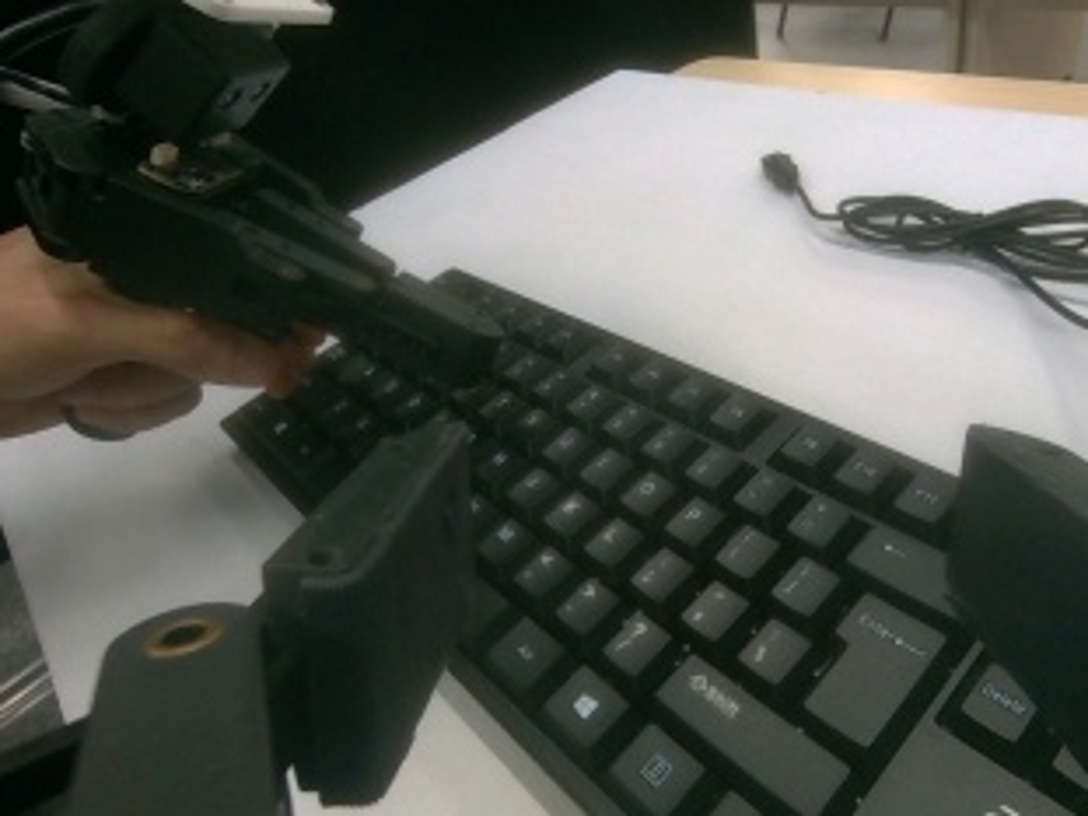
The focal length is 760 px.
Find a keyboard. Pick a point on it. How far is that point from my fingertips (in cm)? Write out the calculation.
Where the fingertips would meet: at (702, 465), depth ≈ 11.2 cm
Keyboard: at (722, 656), depth ≈ 18.4 cm
Forward = object depth - fingertip depth = 18.4 - 11.2 = 7.2 cm
Right of the fingertips ≈ 1.0 cm
Down from the fingertips ≈ 5.0 cm
Straight-line distance = √(forward² + right² + down²) = √(7.2² + 1.0² + 5.0²) = 8.8 cm
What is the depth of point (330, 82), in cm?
57.9
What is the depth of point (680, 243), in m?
0.382
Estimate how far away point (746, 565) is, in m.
0.199
